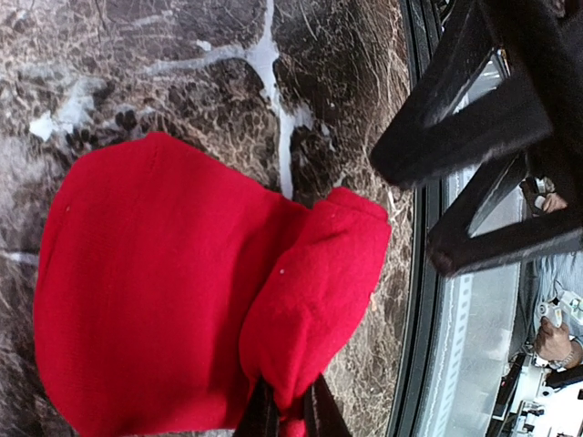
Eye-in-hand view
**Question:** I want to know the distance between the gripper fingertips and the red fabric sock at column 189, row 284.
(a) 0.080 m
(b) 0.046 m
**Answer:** b

